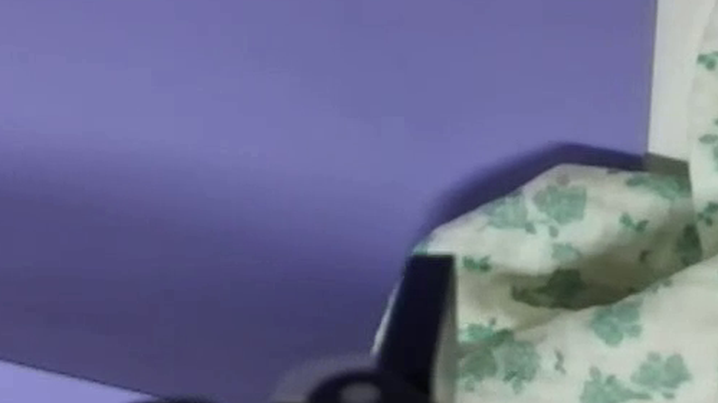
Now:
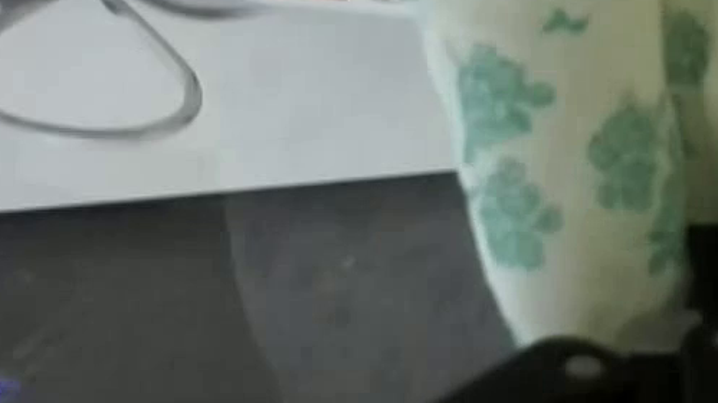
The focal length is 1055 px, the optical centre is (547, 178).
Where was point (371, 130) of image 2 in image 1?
out of view
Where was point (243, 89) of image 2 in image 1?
out of view
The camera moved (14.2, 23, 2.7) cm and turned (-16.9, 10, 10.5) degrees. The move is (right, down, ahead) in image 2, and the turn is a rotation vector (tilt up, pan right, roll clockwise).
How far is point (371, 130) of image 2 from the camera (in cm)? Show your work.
Same point in image 1: out of view, so can't triangulate
Depth ≈ 64.4 cm
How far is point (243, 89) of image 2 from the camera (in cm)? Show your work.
Same point in image 1: out of view, so can't triangulate
Depth ≈ 60.0 cm
